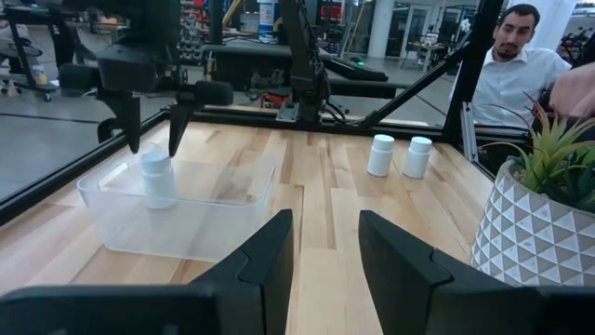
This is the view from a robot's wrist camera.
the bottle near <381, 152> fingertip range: 445 mm
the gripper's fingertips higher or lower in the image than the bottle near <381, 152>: lower
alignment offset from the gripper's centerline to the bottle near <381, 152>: 132 mm to the right, 96 mm down
